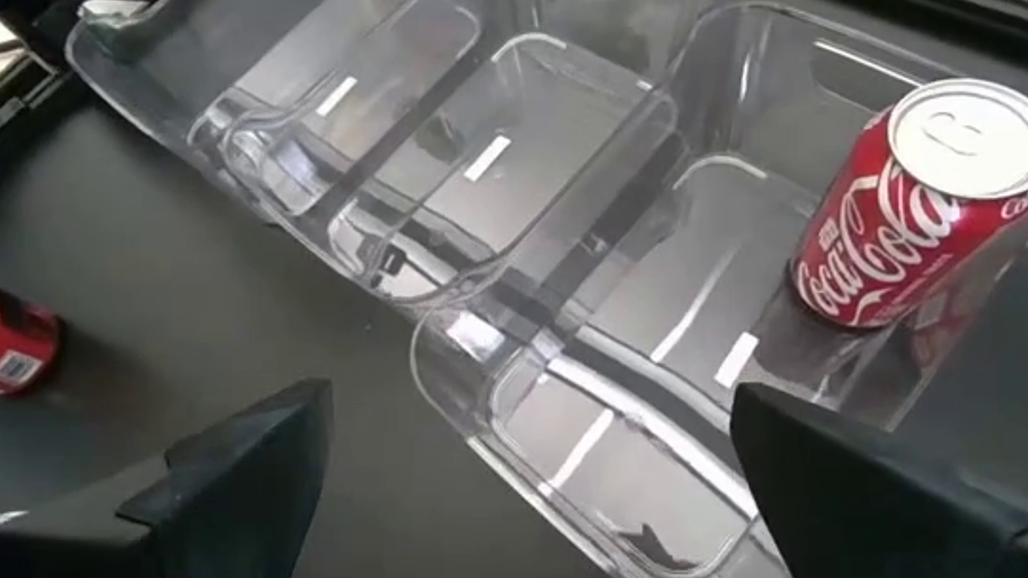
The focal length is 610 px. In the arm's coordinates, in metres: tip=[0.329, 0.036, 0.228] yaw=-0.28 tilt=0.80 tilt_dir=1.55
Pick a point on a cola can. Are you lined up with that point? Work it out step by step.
Cola can: at (926, 204)
Spot straight below the gripper: (610, 506)
Gap right in the image ≈ 0.131 m
Gap up in the image ≈ 0.097 m
Image right, in the arm's axes = (cos(yaw), sin(yaw)) = (cos(-0.28), sin(-0.28)) = (0.961, -0.276)
Image up, in the arm's axes = (-sin(yaw), cos(yaw)) = (0.276, 0.961)
Move = gap right · image right + gap up · image up = 0.131 · (0.961, -0.276) + 0.097 · (0.276, 0.961) = (0.153, 0.057) m
Target = tip + move = (0.329, 0.036) + (0.153, 0.057) = (0.482, 0.093) m
Length of the move = √(0.153² + 0.057²) = 0.163 m
Lined up (within 0.02 m)? 0.163 ≥ 0.02, so no
